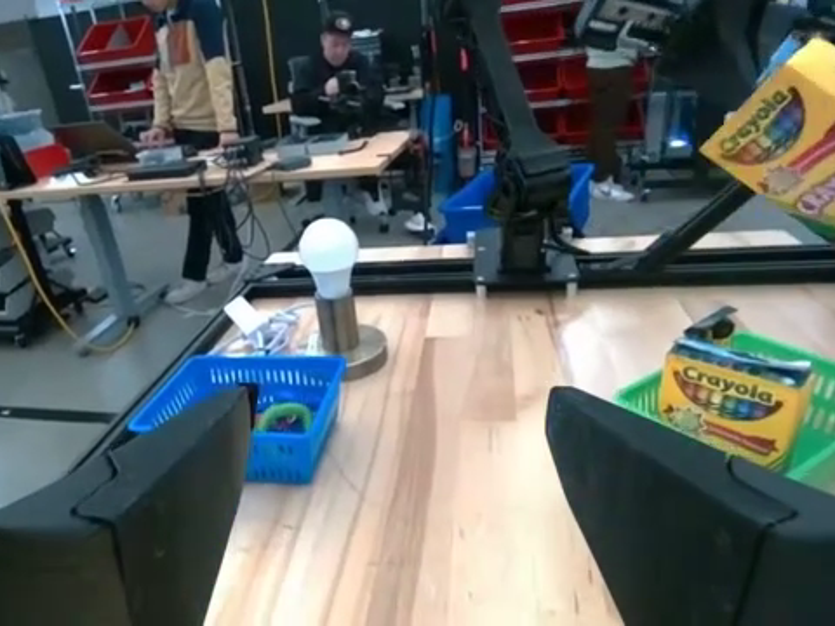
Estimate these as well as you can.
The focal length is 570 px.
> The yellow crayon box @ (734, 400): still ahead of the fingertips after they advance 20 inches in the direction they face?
no
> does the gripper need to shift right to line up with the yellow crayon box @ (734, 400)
yes
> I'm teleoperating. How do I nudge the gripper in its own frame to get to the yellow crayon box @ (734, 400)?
right: 8.7 inches / down: 4.2 inches / forward: 8.0 inches
